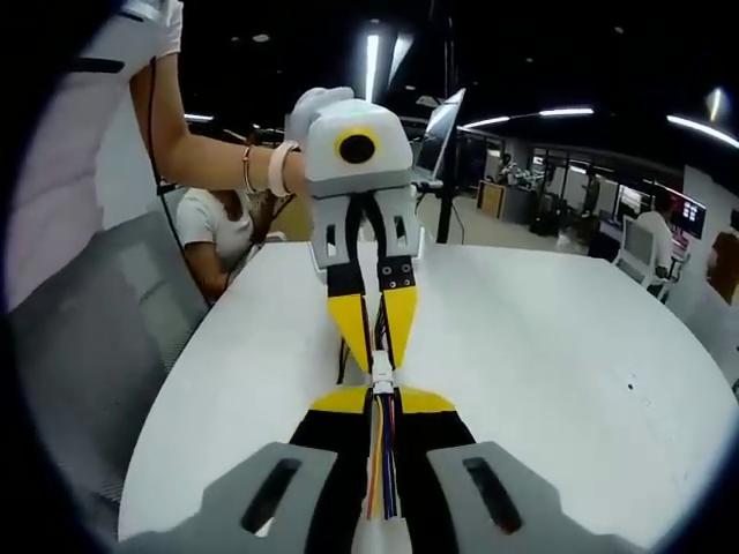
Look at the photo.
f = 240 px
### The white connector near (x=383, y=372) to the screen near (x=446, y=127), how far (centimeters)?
roughly 57.3 centimeters

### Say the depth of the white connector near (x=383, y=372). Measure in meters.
Roughly 0.133 meters from the viewpoint.

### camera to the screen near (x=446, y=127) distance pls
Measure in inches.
Maybe 19.1 inches.

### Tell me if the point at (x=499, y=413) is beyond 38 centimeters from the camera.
no

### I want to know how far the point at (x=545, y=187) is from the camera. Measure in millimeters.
I'd say 3675 millimeters.

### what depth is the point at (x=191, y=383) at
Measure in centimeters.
Close to 18.6 centimeters.

